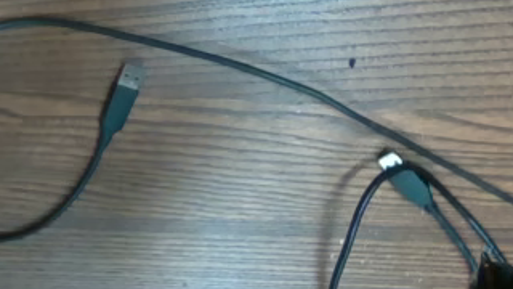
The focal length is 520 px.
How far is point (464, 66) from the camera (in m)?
0.312
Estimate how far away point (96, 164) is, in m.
0.301
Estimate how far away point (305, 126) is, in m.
0.309
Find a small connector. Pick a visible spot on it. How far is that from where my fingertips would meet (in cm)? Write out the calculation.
Where the fingertips would meet: at (224, 283), depth: about 9.5 cm
Small connector: at (414, 188), depth: about 31.8 cm
Forward = object depth - fingertip depth = 31.8 - 9.5 = 22.3 cm
Right of the fingertips: about 11.4 cm
Down from the fingertips: about 2.1 cm
Total distance = sqrt(forward^2 + right^2 + down^2) = sqrt(22.3^2 + 11.4^2 + 2.1^2) = 25.1 cm
